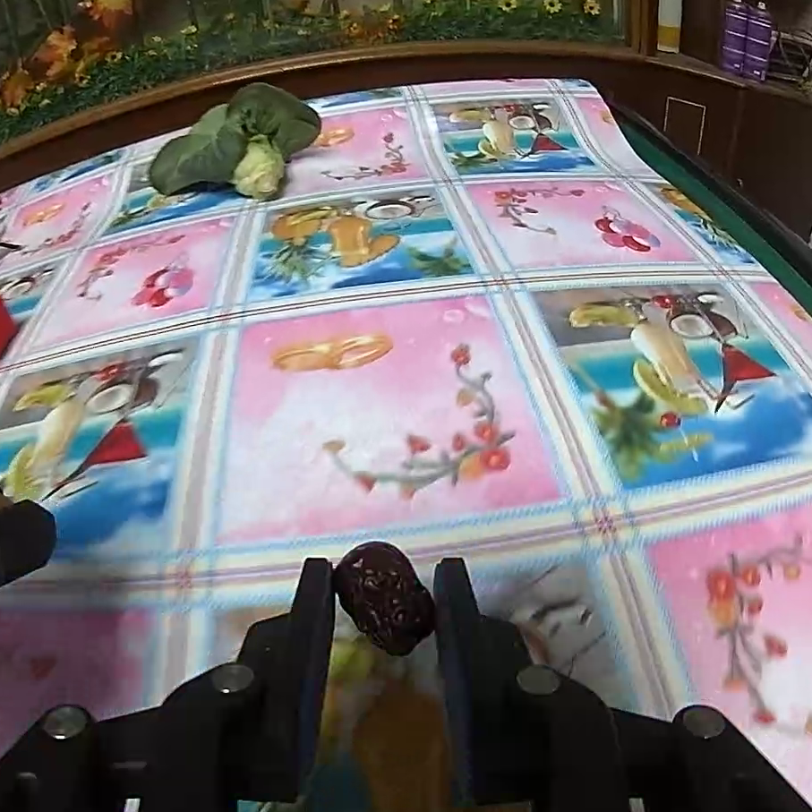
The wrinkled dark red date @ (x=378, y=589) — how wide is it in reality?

0.017 m

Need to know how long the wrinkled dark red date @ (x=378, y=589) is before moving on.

0.025 m

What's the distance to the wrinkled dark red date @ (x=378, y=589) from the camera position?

0.116 m

